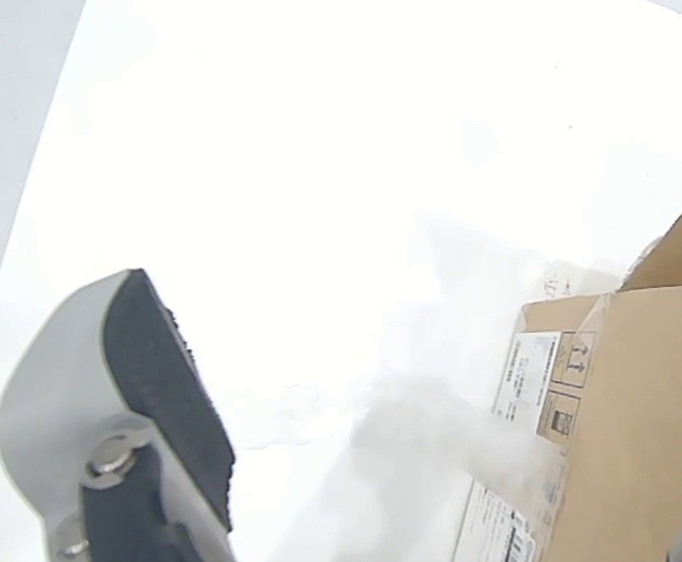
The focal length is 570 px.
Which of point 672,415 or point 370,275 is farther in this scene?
point 370,275

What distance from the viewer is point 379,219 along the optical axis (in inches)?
17.72

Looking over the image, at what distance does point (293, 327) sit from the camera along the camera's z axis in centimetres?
44.2

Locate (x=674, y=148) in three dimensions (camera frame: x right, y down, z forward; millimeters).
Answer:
(298, -121, 462)

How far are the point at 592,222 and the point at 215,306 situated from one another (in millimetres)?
313

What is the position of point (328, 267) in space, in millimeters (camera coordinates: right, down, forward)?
(-9, -10, 446)

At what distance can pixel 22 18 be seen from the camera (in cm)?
108.5

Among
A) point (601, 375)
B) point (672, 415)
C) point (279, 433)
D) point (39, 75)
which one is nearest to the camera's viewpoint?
point (672, 415)

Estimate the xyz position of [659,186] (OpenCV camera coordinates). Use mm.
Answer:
(281, -85, 459)

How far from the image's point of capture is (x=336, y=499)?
0.43 meters

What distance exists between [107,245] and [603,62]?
432mm

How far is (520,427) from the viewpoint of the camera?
0.38 metres

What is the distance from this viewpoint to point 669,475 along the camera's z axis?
19.9 centimetres

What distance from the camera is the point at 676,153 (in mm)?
462

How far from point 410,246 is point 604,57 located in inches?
9.70

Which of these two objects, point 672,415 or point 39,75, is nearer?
point 672,415

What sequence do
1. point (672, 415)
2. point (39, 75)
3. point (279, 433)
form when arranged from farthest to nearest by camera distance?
point (39, 75), point (279, 433), point (672, 415)

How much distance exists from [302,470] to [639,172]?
0.38 m

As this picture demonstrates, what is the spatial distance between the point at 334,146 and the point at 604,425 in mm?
295

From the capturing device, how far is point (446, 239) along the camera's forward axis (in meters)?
0.45

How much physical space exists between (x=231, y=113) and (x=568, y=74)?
0.28 metres

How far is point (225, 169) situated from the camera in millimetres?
449
